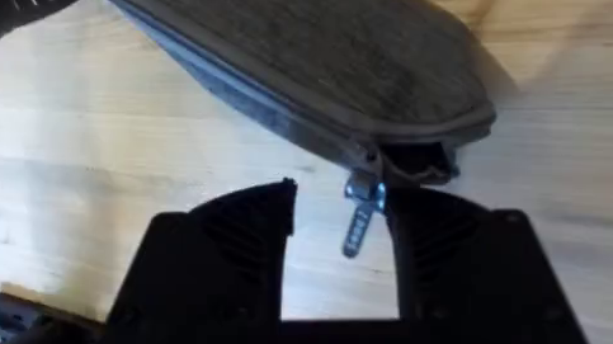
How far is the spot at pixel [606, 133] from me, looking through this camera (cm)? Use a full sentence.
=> The spot at pixel [606, 133] appears at a camera distance of 20.7 cm.
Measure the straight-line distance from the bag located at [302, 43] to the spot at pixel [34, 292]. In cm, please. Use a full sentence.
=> The real-world distance between the bag located at [302, 43] and the spot at pixel [34, 292] is approximately 43.6 cm.
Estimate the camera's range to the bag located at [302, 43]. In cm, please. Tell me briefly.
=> The bag located at [302, 43] sits 18.1 cm from the camera.
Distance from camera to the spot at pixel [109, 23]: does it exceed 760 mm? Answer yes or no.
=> no
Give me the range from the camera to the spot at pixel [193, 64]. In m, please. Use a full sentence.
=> The distance between the lens and the spot at pixel [193, 64] is 0.187 m.
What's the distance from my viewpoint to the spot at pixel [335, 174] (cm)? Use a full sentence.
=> In this image, the depth of the spot at pixel [335, 174] is roughly 28.3 cm.
